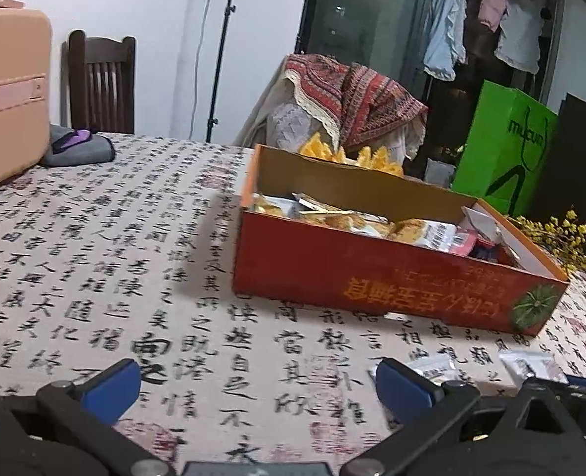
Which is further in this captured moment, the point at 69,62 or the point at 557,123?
the point at 69,62

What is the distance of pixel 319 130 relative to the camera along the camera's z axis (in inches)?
45.09

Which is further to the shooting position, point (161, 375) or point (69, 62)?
point (69, 62)

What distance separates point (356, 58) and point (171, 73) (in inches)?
40.21

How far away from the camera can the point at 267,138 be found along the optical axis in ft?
3.95

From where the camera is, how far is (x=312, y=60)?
1.21 m

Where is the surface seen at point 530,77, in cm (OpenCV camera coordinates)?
(215.5, -147.6, 259.3)

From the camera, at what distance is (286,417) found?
7.43 inches

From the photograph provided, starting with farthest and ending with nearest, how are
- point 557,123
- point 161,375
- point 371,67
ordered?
point 371,67, point 557,123, point 161,375

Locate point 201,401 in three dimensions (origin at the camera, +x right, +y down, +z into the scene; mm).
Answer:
(-50, 90, 185)

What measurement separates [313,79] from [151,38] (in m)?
0.67

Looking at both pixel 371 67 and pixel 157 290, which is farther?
pixel 371 67

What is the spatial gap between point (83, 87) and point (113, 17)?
344 mm

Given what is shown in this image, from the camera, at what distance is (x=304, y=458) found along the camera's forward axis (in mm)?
166

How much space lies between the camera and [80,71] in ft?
2.27

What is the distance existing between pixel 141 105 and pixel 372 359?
1394 mm

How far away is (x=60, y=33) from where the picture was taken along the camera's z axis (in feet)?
2.04

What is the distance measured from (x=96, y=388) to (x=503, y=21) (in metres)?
3.35

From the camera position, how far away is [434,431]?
0.230 feet

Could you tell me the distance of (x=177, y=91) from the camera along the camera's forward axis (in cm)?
170.8

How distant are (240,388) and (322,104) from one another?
1.10m

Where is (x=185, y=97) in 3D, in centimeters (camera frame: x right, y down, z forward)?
(-52.5, -72.0, 172.2)

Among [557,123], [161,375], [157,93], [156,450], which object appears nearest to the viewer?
[156,450]
